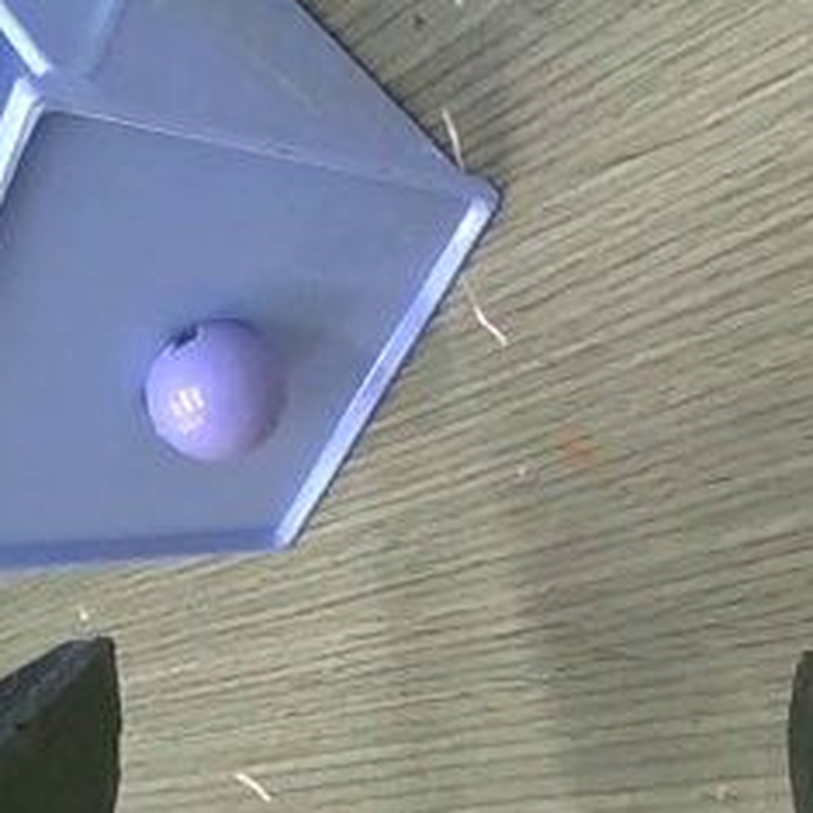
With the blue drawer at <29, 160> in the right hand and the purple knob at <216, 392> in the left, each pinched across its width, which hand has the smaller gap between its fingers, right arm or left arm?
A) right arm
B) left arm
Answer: B) left arm
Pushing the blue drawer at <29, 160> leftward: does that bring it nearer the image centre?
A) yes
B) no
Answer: B) no
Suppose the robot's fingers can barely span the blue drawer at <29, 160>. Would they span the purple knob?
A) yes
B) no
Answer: A) yes
